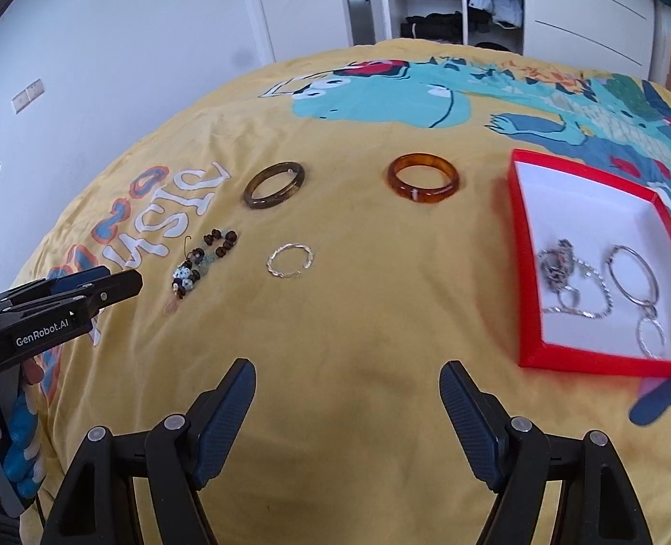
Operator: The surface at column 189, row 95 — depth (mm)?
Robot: Close to 1436 mm.
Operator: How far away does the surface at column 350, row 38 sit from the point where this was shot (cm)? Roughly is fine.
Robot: 135 cm.
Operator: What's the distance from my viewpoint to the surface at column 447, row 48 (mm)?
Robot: About 732 mm.
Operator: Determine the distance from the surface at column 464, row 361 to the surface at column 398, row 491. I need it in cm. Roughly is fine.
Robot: It comes to 9 cm.
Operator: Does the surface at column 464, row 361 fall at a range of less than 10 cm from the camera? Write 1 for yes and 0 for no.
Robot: 0
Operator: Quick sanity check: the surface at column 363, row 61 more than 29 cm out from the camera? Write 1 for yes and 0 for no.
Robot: 1
